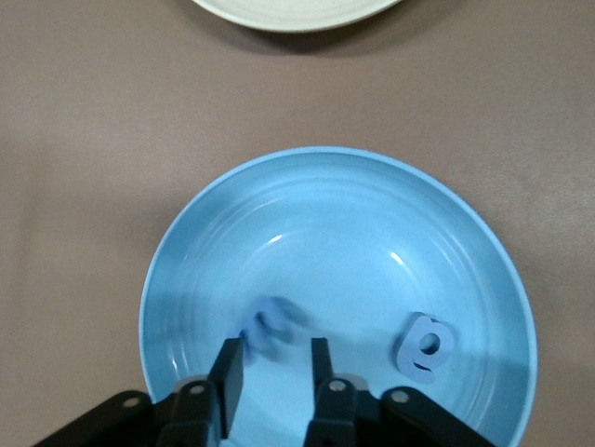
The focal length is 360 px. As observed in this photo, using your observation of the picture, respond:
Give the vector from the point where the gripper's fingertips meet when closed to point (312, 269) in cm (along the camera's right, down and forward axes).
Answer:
(1.8, -3.5, 3.6)

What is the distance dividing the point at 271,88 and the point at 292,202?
6.7 cm

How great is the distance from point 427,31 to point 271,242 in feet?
0.46

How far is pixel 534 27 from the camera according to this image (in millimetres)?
175

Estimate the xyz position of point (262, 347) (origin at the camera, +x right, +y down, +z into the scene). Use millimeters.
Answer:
(-21, 70, 206)

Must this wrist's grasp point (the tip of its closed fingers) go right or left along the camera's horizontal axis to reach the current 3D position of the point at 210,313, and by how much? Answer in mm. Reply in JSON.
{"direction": "left", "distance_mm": 41}

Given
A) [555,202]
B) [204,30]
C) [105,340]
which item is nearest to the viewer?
[555,202]

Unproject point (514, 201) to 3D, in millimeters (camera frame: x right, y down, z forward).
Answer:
(108, -12, 180)

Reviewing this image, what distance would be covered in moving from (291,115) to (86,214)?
148 mm

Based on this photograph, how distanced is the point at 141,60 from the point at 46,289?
6.47 inches

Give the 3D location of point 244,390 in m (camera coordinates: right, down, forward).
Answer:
(-0.033, 0.098, 0.212)

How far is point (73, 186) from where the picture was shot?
234 millimetres

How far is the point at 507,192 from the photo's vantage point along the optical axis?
181mm

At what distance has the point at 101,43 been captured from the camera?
225 millimetres

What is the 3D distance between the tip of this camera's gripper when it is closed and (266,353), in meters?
0.05

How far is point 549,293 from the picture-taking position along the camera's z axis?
0.18m

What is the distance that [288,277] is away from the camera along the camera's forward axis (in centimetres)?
20.3

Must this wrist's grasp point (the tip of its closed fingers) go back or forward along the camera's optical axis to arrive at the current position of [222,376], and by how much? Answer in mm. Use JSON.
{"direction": "back", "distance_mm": 37}

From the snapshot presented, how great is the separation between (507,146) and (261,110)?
0.13 m

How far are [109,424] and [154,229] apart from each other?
0.14m

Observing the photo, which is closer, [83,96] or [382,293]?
[382,293]

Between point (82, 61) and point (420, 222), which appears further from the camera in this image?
point (82, 61)

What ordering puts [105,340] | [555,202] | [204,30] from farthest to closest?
[105,340] → [204,30] → [555,202]

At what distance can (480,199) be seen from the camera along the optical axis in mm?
183

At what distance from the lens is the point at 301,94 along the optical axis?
20.0 centimetres

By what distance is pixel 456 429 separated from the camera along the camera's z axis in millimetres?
93
